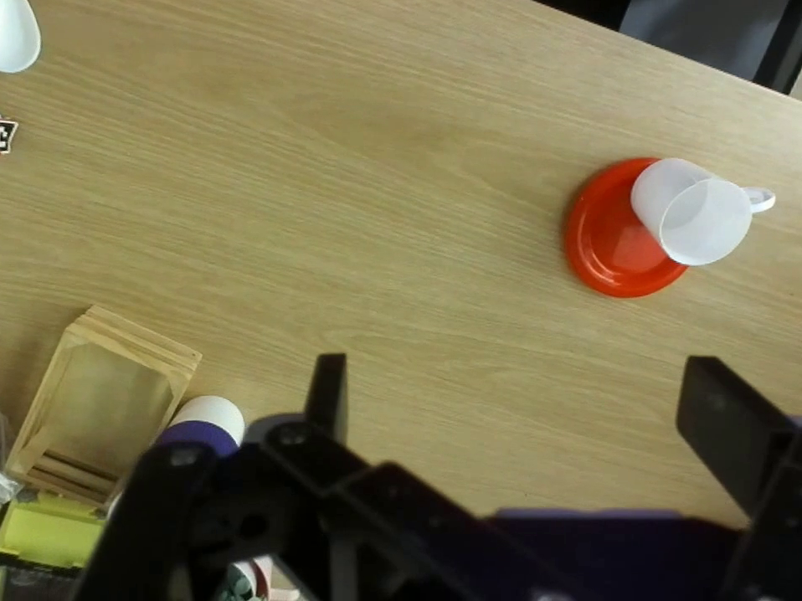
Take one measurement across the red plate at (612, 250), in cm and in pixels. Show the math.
Physical size: about 13.0 cm
Edges: (600, 170), (635, 297)
Apparent size = sqrt((635 - 600)^2 + (297 - 170)^2) = 132 px
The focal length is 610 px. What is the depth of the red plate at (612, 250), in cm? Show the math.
Distance from the camera = focal length * physical size / apparent size = 610 * 13.0 / 132 = 60.1 cm
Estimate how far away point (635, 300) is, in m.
0.624
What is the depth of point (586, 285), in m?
0.614
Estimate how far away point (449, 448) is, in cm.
66.2
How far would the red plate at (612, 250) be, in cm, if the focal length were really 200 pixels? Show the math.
Distance from the camera = focal length * physical size / apparent size = 200 * 13.0 / 132 = 19.7 cm
